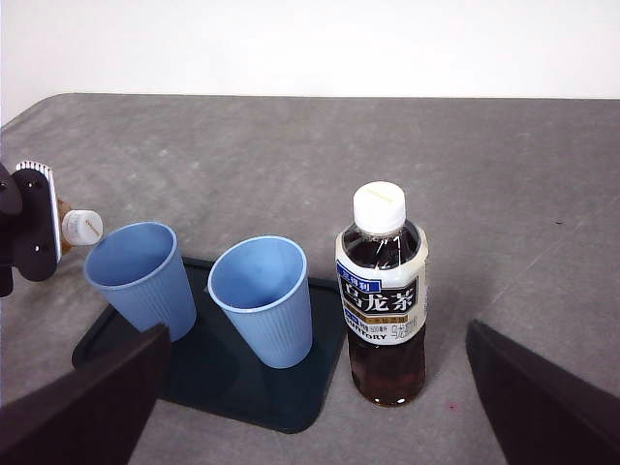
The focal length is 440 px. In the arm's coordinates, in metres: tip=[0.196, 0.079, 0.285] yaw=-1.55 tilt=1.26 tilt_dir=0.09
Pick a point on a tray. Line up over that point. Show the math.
Tray: pixel (243, 401)
Spot straight below the gripper: below the image
Gap right in the image ≈ -0.116 m
Gap up in the image ≈ 0.129 m
Image right, in the arm's axes = (cos(yaw), sin(yaw)) = (cos(-1.55), sin(-1.55)) = (0.021, -1.000)
Image up, in the arm's axes = (-sin(yaw), cos(yaw)) = (1.000, 0.021)
Move = gap right · image right + gap up · image up = -0.116 · (0.021, -1.000) + 0.129 · (1.000, 0.021) = (0.127, 0.119) m
Goal = tip + move = (0.196, 0.079) + (0.127, 0.119) = (0.323, 0.198) m
Distance to move = √(0.127² + 0.119²) = 0.174 m
Lined up before the move (within 0.02 m)? 0.174 ≥ 0.02, so no
